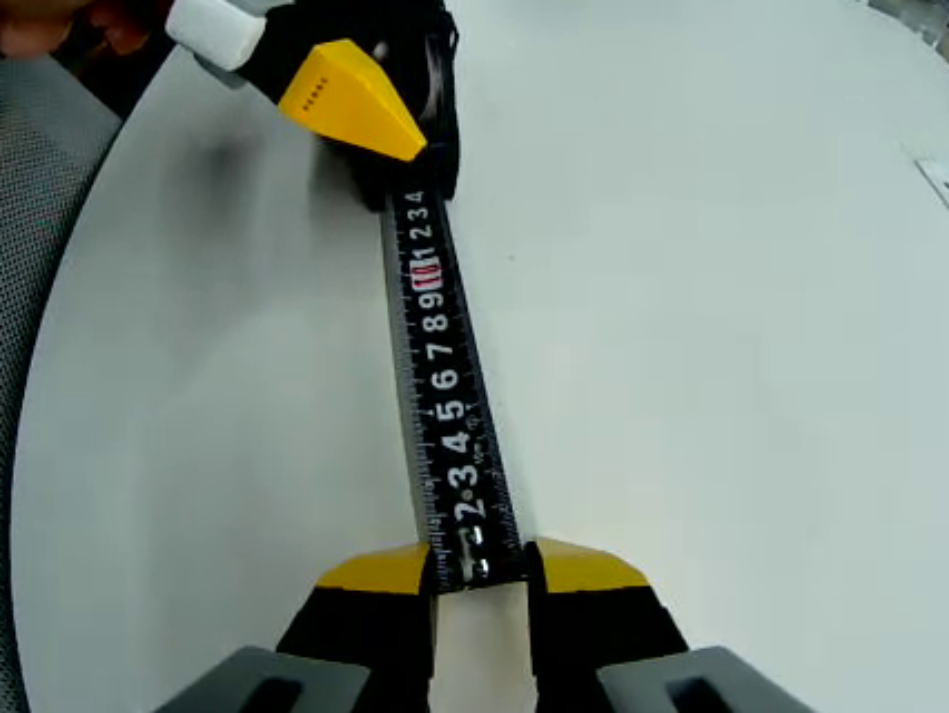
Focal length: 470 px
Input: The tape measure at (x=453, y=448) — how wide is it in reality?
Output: 1.0 in.
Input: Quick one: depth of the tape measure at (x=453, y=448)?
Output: 5.1 in.
